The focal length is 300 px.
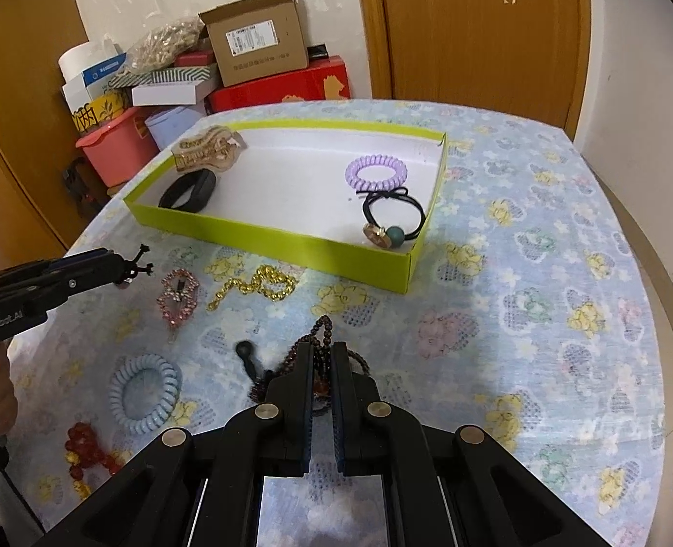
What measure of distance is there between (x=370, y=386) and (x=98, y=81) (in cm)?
103.6

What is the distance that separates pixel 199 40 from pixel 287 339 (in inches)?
33.33

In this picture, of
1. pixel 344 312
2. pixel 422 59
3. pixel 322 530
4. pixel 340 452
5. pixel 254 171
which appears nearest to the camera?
pixel 340 452

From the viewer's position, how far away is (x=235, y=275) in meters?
0.20

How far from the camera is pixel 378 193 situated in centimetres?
22.0

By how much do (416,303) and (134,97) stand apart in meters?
0.87

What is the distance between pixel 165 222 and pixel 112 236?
0.329ft

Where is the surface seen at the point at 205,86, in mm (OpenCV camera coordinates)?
(-341, -501, 624)

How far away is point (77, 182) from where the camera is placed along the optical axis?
2.011 ft

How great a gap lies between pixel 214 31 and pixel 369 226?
0.79 m

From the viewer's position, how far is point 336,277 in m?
0.18

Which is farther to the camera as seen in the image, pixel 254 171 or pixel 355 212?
pixel 254 171

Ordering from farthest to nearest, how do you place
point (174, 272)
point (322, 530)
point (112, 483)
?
1. point (174, 272)
2. point (322, 530)
3. point (112, 483)

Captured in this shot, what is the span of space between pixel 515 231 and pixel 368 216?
111 mm

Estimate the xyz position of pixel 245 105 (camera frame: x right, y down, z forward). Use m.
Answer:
(-0.253, -0.482, 0.725)

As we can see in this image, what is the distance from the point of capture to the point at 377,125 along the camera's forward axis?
246 millimetres

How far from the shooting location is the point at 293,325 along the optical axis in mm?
166

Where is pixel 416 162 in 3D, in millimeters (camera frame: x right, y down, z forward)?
(73, -100, 251)

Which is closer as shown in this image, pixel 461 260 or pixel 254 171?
pixel 461 260

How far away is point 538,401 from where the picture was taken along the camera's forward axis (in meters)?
0.12

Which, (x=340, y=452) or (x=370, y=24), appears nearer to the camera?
(x=340, y=452)

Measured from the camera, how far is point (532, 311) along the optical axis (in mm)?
149

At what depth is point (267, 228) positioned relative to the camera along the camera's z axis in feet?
0.56
